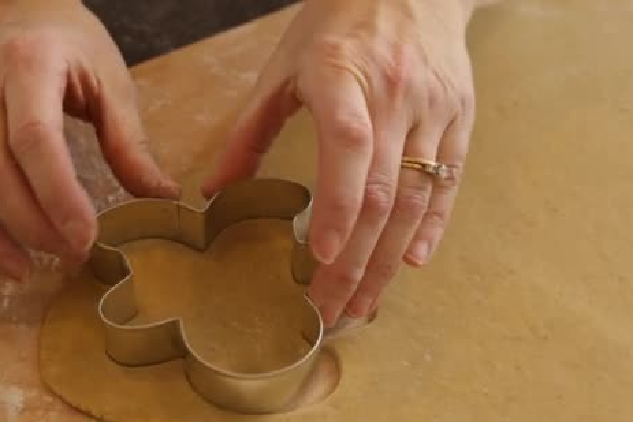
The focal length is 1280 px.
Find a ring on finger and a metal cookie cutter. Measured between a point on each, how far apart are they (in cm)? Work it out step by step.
Ring on finger: at (429, 168), depth ≈ 47.6 cm
Metal cookie cutter: at (200, 239), depth ≈ 50.6 cm
Gap across the image ≈ 9.1 cm
Depth gap = 50.6 - 47.6 = 3.0 cm
Straight-line distance = √(gap across the image² + depth gap²) = √(9.1² + 3.0²) = 9.6 cm
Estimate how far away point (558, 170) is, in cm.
55.3
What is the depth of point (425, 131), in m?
0.483
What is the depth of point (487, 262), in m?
0.511
